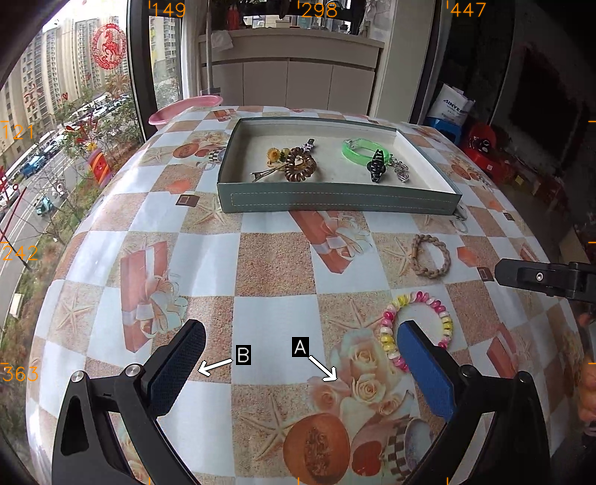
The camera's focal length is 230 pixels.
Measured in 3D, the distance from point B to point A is 0.090 meters.
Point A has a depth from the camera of 0.136 meters.
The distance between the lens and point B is 0.130 meters.
